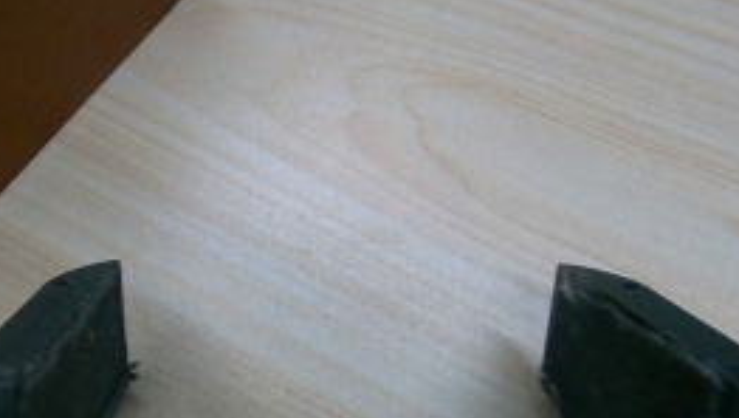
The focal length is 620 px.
Along the camera's viewing axis, the surface at (413, 241) is 120 mm out.
Along the camera's viewing axis, the surface at (277, 74) is 139 mm out.
Along the camera's viewing axis, the surface at (156, 269) is 110 mm out.
Along the camera's viewing axis, the surface at (421, 105) is 139 mm out.
